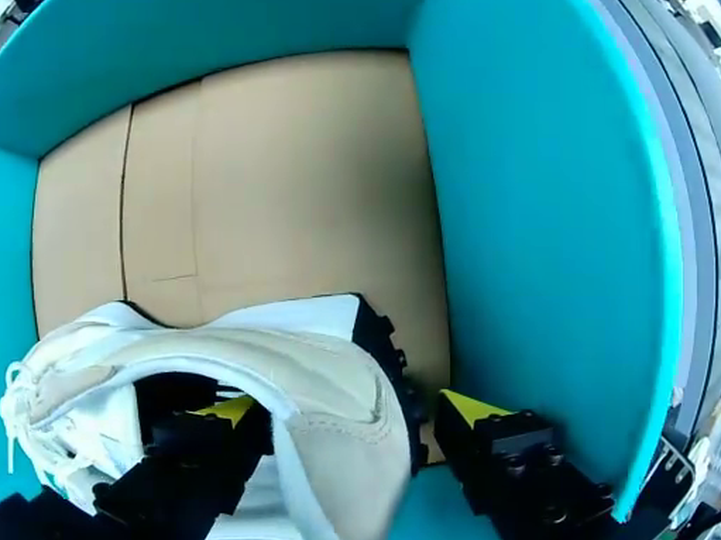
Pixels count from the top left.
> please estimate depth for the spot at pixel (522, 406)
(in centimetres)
It's about 9 centimetres away.
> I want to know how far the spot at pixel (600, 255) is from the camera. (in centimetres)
That's 5 centimetres.
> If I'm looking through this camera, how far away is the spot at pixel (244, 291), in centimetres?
16 centimetres from the camera.
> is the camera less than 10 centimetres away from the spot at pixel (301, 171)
nope
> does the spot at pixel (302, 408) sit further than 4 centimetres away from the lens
yep
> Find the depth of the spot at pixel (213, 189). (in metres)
The camera is 0.16 metres from the spot at pixel (213, 189).
